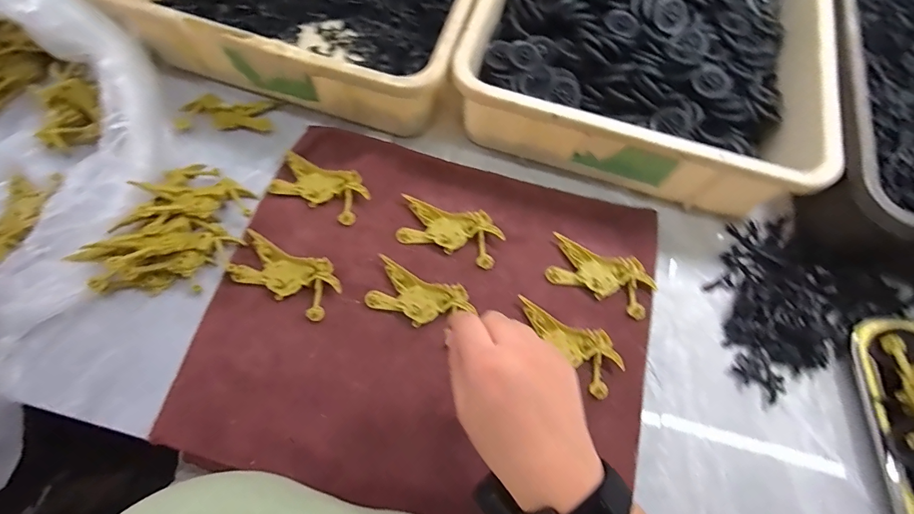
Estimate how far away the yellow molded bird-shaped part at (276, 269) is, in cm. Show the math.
Edges: (227, 264), (325, 314)
Actual span ~ 10.4 cm
Span in pixels = sqrt((325 - 227)**2 + (314 - 264)**2) = 110 px
Focal length ~ 420 px
Distance = focal length * actual span / span in pixels = 420 * 10.4 / 110 = 39.7 cm
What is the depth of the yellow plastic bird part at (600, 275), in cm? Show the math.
Edges: (557, 245), (656, 288)
Actual span ~ 10.6 cm
Span in pixels = sqrt((656 - 557)**2 + (288 - 245)**2) = 108 px
Distance = focal length * actual span / span in pixels = 420 * 10.6 / 108 = 41.2 cm
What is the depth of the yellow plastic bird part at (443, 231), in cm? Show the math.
Edges: (408, 207), (505, 238)
Actual span ~ 10.3 cm
Span in pixels = sqrt((505 - 408)**2 + (238 - 207)**2) = 102 px
Distance = focal length * actual span / span in pixels = 420 * 10.3 / 102 = 42.4 cm
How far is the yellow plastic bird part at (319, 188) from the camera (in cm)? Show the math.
Edges: (285, 161), (370, 198)
Actual span ~ 9.6 cm
Span in pixels = sqrt((370 - 285)**2 + (198 - 161)**2) = 93 px
Distance = focal length * actual span / span in pixels = 420 * 9.6 / 93 = 43.4 cm
